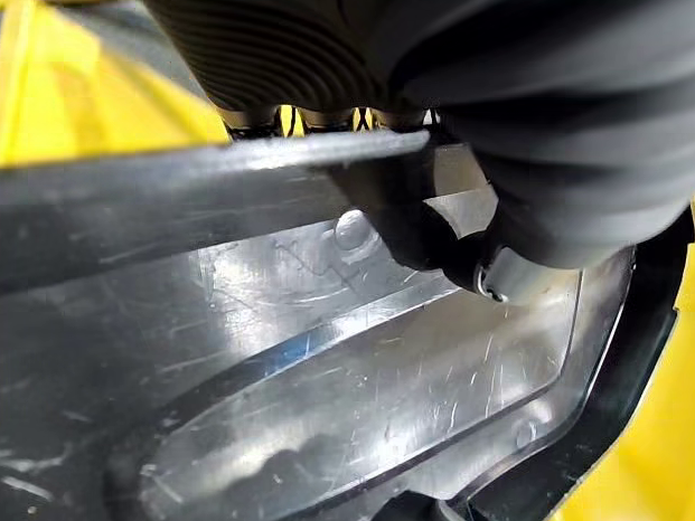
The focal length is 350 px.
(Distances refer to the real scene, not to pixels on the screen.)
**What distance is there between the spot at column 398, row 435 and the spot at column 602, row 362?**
17.4 centimeters.

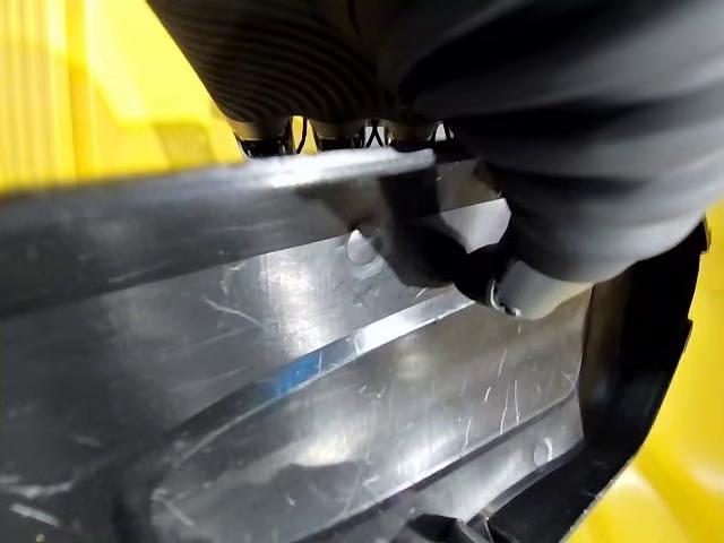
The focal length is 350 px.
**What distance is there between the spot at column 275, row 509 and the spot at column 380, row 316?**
6.9 centimeters.

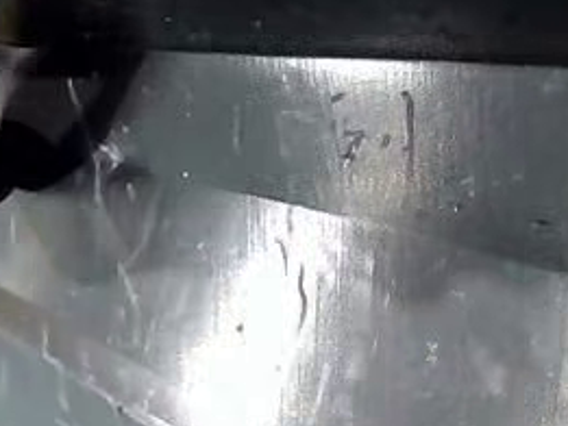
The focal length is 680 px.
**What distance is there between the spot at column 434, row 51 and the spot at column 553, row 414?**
3.4 centimeters.

